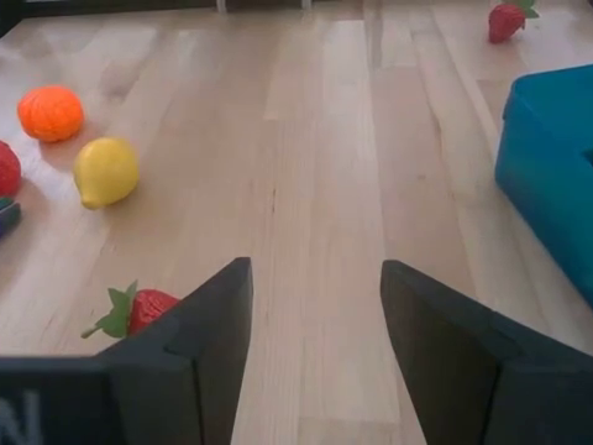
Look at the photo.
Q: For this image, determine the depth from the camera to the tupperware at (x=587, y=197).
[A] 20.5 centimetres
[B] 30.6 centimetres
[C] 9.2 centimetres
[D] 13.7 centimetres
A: A
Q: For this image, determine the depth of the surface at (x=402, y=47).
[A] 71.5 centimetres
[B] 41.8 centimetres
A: B
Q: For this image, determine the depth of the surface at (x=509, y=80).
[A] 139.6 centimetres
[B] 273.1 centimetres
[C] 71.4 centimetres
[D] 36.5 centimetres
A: D
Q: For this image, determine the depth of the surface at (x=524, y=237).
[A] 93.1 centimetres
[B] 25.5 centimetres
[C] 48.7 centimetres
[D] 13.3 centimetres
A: B
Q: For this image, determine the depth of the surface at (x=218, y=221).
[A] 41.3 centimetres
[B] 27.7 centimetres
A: B
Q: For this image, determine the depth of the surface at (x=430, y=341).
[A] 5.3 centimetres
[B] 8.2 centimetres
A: B
